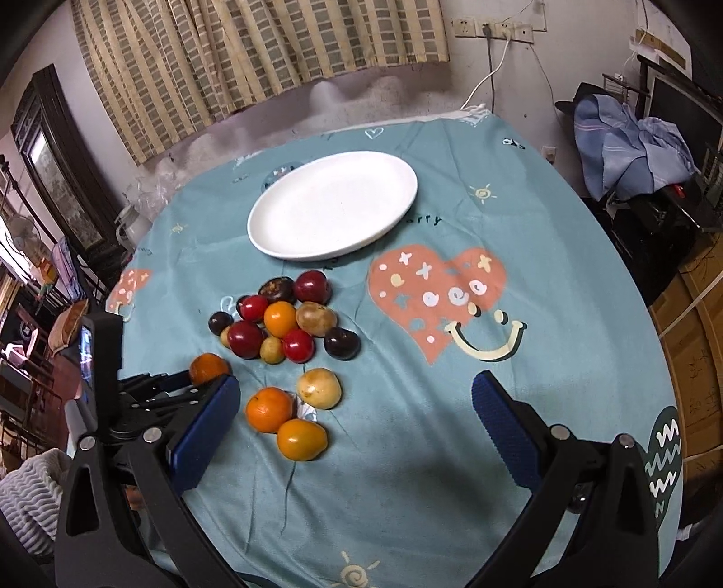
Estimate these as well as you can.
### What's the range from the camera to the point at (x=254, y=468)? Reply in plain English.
Maybe 8.2 inches.

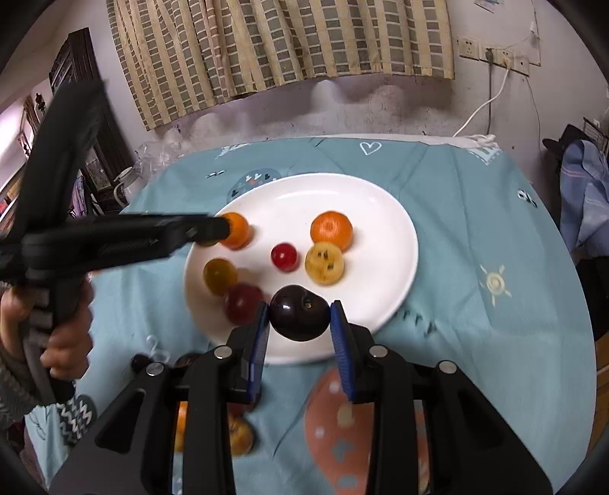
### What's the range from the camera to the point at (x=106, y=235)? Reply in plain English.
Maybe 3.0 inches.

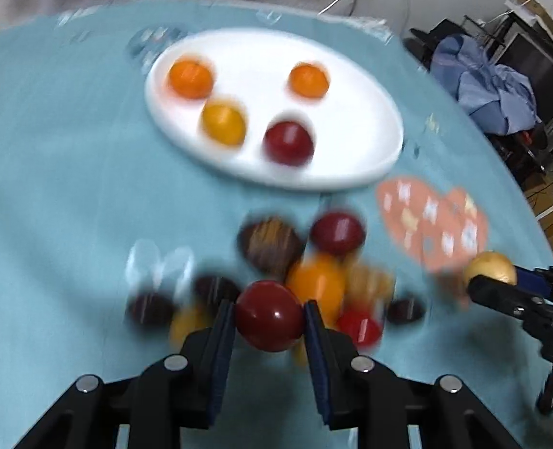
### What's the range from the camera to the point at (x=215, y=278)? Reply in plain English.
Maybe 6.3 inches.

